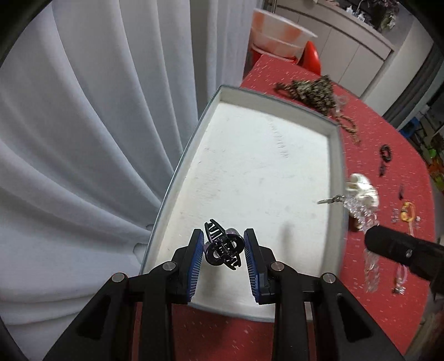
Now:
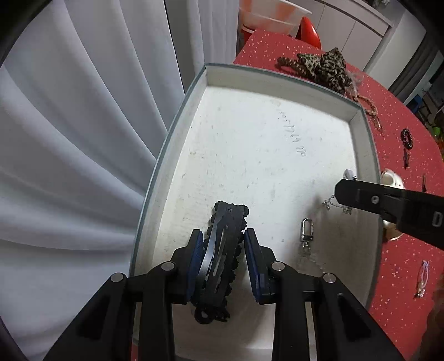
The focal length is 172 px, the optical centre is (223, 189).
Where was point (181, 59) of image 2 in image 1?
[196, 72]
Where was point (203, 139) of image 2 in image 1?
[214, 140]
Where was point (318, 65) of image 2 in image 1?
[308, 90]
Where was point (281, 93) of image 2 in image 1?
[274, 112]
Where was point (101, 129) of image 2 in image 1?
[128, 124]
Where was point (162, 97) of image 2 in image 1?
[177, 105]
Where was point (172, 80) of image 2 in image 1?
[187, 91]
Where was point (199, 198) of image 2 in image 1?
[208, 179]
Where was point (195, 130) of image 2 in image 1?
[209, 134]
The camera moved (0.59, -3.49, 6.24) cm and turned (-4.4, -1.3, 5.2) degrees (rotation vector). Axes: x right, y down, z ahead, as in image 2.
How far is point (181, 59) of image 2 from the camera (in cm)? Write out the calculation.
Match in image 1: (196, 72)
Lens distortion: too large to triangulate
Depth ≈ 41.7 cm
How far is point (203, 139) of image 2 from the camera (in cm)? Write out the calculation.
Match in image 1: (214, 140)
Lens distortion: small
Corrected for the turn = (214, 140) rotated by (4.4, 1.3, -5.2) degrees = (213, 126)
Disparity in y = 126 − 139 = -13 px
Pixels from centre = 126 − 189 = -63 px
Depth = (focal length × move down − pixels from centre × move ahead) / disparity = (172 × (-3.49) − (-63) × 6.24) / (-13) = (-600.28 − (-393.12)) / (-13) = -207.16 / (-13) = 15.9 cm
